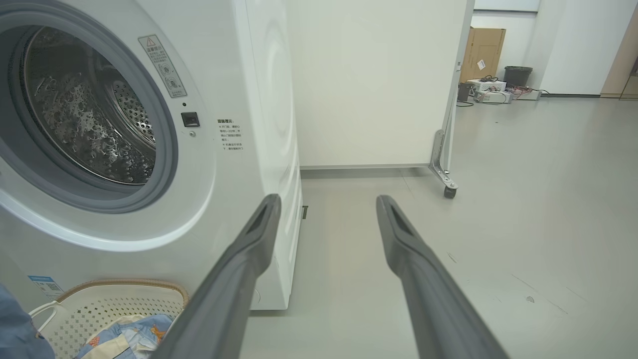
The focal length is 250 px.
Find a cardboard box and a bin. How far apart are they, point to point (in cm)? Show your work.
Cardboard box: pixel (481, 49), depth ≈ 255.9 cm
Bin: pixel (517, 75), depth ≈ 254.8 cm
Offset in the image plane ≈ 48.0 cm
Depth offset = 255.9 - 254.8 = 1.1 cm
Straight-line distance = √(offset in the image plane² + depth offset²) = √(48.0² + 1.1²) = 48.0 cm
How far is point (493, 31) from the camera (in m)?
2.467
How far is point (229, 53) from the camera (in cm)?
29.3
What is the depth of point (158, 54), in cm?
30.7
